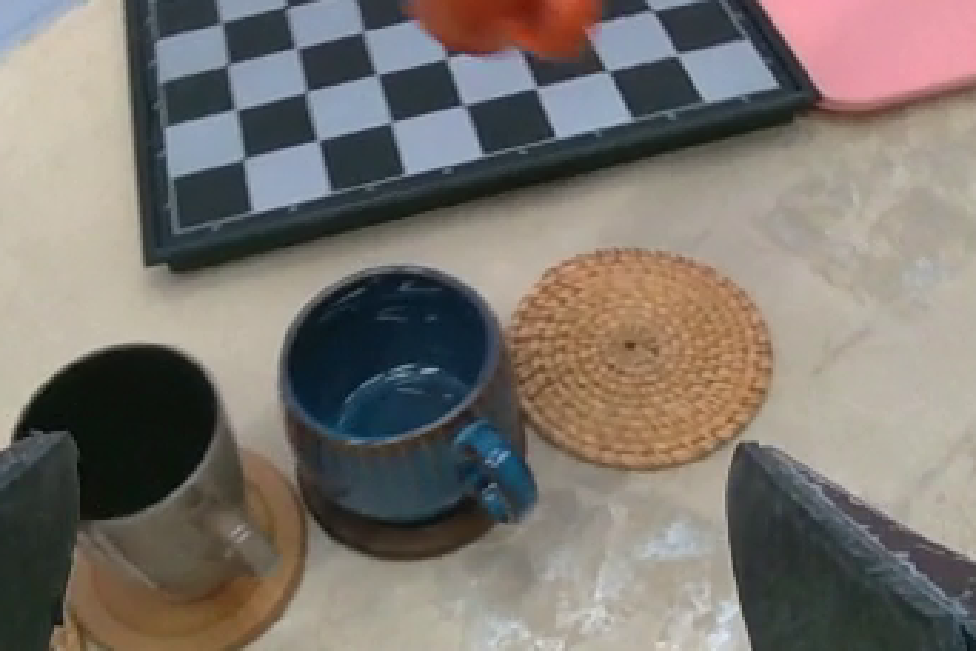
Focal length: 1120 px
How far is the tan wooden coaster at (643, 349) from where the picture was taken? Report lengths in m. 0.452 m.
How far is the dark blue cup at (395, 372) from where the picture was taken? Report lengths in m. 0.438 m.
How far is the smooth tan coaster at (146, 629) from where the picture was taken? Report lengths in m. 0.396 m.
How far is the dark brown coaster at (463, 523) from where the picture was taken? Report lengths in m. 0.410 m.
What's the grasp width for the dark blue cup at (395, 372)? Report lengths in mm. 78 mm.
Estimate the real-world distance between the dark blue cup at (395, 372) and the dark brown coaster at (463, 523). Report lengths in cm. 6.6 cm.
